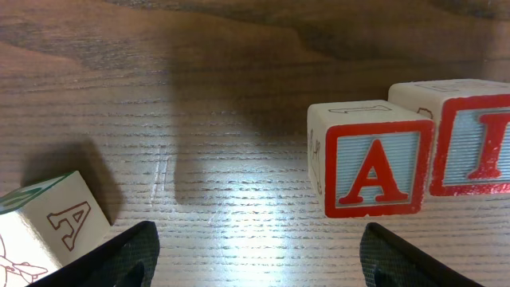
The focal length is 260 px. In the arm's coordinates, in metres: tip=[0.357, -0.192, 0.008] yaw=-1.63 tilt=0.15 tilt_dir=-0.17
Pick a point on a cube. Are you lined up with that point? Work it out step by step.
Cube: at (370, 136)
Where the gripper would land: (254, 208)
Error right in the image: about 0.031 m
Error up in the image: about 0.042 m
Image right, in the arm's axes = (cos(yaw), sin(yaw)) = (cos(-1.63), sin(-1.63)) = (-0.059, -0.998)
Image up, in the arm's axes = (-sin(yaw), cos(yaw)) = (0.998, -0.059)
Move = error right * image right + error up * image up = 0.031 * (-0.059, -0.998) + 0.042 * (0.998, -0.059) = (0.040, -0.033) m
New position = tip + move = (0.357, -0.192) + (0.040, -0.033) = (0.397, -0.225) m
Length of the move = sqrt(0.040^2 + (-0.033)^2) = 0.052 m
Lined up (within 0.02 m)? 0.052 >= 0.02, so no
